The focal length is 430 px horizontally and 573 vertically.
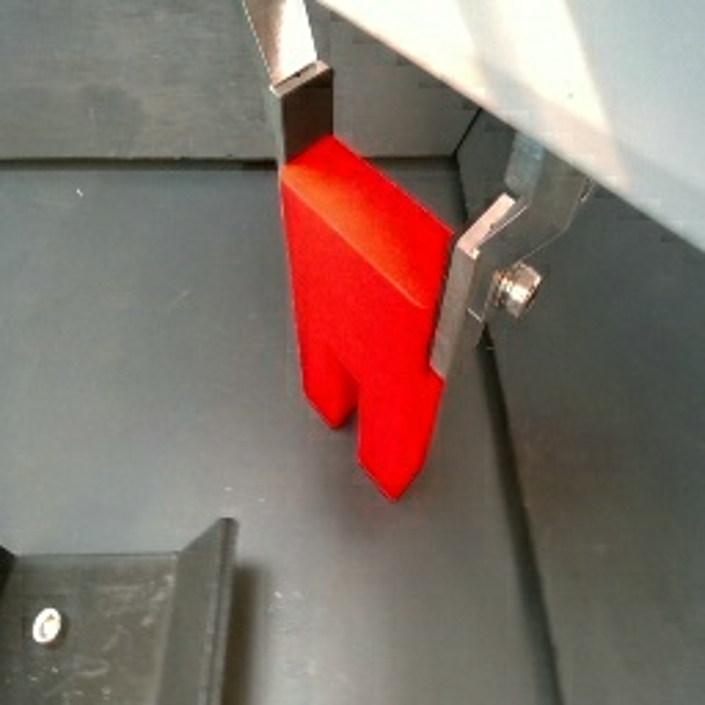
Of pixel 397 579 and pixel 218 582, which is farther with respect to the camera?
pixel 397 579

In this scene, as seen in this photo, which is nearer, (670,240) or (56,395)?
(670,240)

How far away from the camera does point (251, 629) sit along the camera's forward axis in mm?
175

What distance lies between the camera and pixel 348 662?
0.556 ft

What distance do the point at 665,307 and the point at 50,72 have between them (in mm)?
376

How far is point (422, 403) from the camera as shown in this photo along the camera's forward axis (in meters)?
0.157

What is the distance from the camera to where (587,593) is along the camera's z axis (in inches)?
6.22

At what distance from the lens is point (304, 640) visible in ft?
0.568

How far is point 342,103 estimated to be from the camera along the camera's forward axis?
0.965ft

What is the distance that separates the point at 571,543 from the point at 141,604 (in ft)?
0.564

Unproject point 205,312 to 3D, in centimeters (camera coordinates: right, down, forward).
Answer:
(-8.0, -1.9, 25.0)

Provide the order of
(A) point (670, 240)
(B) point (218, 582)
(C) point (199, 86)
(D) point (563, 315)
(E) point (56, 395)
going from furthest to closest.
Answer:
(C) point (199, 86) > (E) point (56, 395) > (D) point (563, 315) > (A) point (670, 240) > (B) point (218, 582)

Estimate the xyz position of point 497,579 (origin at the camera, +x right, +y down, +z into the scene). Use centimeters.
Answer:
(6.5, 7.2, 18.2)

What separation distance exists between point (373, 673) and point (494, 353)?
0.130 metres

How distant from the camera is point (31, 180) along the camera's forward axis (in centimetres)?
30.5

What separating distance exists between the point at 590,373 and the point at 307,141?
5.37 inches

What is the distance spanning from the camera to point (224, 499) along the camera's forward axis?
200mm

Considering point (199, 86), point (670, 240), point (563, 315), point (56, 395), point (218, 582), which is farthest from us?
point (199, 86)

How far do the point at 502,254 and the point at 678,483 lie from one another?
0.102 m

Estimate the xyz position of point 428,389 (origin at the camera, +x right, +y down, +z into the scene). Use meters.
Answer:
(0.030, 0.009, 0.153)

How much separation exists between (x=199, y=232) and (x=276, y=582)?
177 mm

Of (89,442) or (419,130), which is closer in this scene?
(89,442)

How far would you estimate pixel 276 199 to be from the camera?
0.964ft
